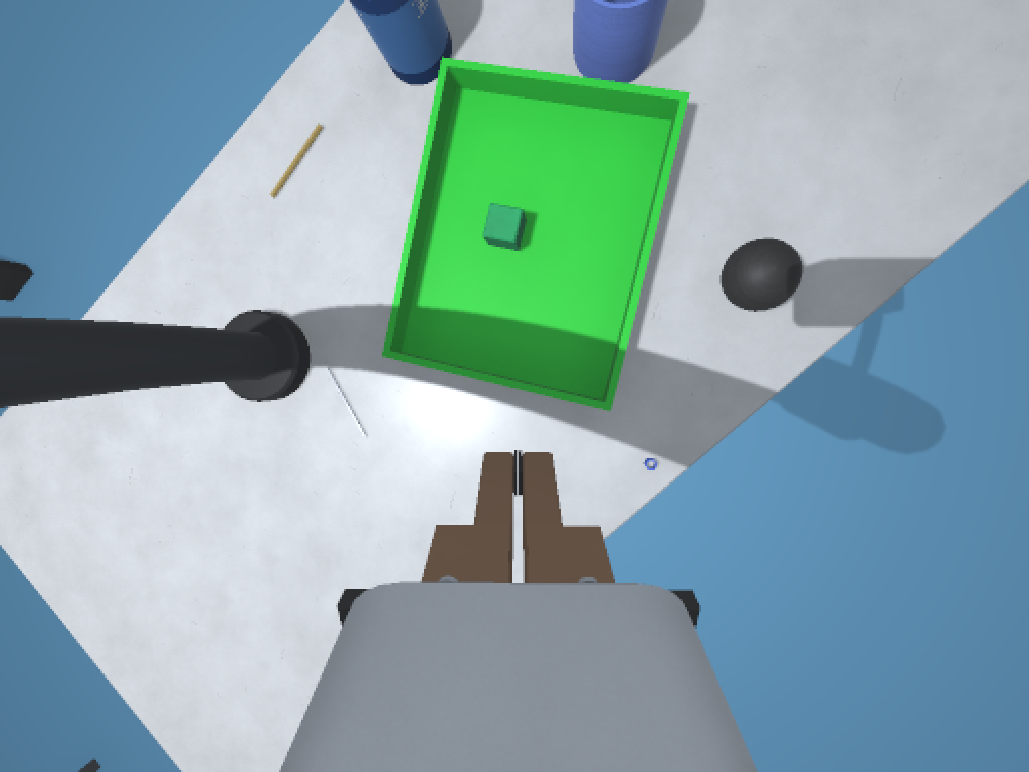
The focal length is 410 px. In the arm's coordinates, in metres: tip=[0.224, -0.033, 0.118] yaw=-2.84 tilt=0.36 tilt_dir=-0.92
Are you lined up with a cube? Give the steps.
Cube: at (505, 226)
Going straight down, the gripper lands at: (546, 411)
Offset right in the picture: about -0.033 m
Offset up in the picture: about 0.161 m
Picture right, in the arm's axes = (cos(yaw), sin(yaw)) = (cos(-2.84), sin(-2.84)) = (-0.955, -0.297)
Picture up, in the arm's axes = (-sin(yaw), cos(yaw)) = (0.297, -0.955)
Move = offset right * picture right + offset up * picture up = -0.033 * (-0.955, -0.297) + 0.161 * (0.297, -0.955) = (0.079, -0.144) m
New position = tip + move = (0.224, -0.033) + (0.079, -0.144) = (0.303, -0.177) m
Distance to move = sqrt(0.079^2 + (-0.144)^2) = 0.164 m
Lined up (within 0.02 m)? 0.164 >= 0.02, so no
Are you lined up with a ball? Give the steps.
Ball: at (762, 274)
Going straight down, the gripper lands at: (546, 411)
Offset right in the picture: about 0.162 m
Offset up in the picture: about 0.109 m
Picture right, in the arm's axes = (cos(yaw), sin(yaw)) = (cos(-2.84), sin(-2.84)) = (-0.955, -0.297)
Picture up, in the arm's axes = (-sin(yaw), cos(yaw)) = (0.297, -0.955)
Move = offset right * picture right + offset up * picture up = 0.162 * (-0.955, -0.297) + 0.109 * (0.297, -0.955) = (-0.122, -0.152) m
New position = tip + move = (0.224, -0.033) + (-0.122, -0.152) = (0.102, -0.185) m
Distance to move = sqrt((-0.122)^2 + (-0.152)^2) = 0.195 m
Lined up (within 0.02 m)? 0.195 >= 0.02, so no
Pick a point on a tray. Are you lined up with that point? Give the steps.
Tray: at (569, 234)
Going straight down, the gripper lands at: (546, 411)
Offset right in the picture: about 0.021 m
Offset up in the picture: about 0.161 m
Picture right, in the arm's axes = (cos(yaw), sin(yaw)) = (cos(-2.84), sin(-2.84)) = (-0.955, -0.297)
Picture up, in the arm's axes = (-sin(yaw), cos(yaw)) = (0.297, -0.955)
Move = offset right * picture right + offset up * picture up = 0.021 * (-0.955, -0.297) + 0.161 * (0.297, -0.955) = (0.028, -0.160) m
New position = tip + move = (0.224, -0.033) + (0.028, -0.160) = (0.252, -0.193) m
Distance to move = sqrt(0.028^2 + (-0.160)^2) = 0.162 m
Lined up (within 0.02 m)? 0.162 >= 0.02, so no
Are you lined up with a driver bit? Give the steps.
Driver bit: at (296, 161)
Going straight down, the gripper lands at: (546, 411)
Offset right in the picture: about -0.244 m
Offset up in the picture: about 0.243 m
Picture right, in the arm's axes = (cos(yaw), sin(yaw)) = (cos(-2.84), sin(-2.84)) = (-0.955, -0.297)
Picture up, in the arm's axes = (-sin(yaw), cos(yaw)) = (0.297, -0.955)
Move = offset right * picture right + offset up * picture up = -0.244 * (-0.955, -0.297) + 0.243 * (0.297, -0.955) = (0.305, -0.160) m
New position = tip + move = (0.224, -0.033) + (0.305, -0.160) = (0.529, -0.193) m
Distance to move = sqrt(0.305^2 + (-0.160)^2) = 0.344 m
Lined up (within 0.02 m)? 0.344 >= 0.02, so no
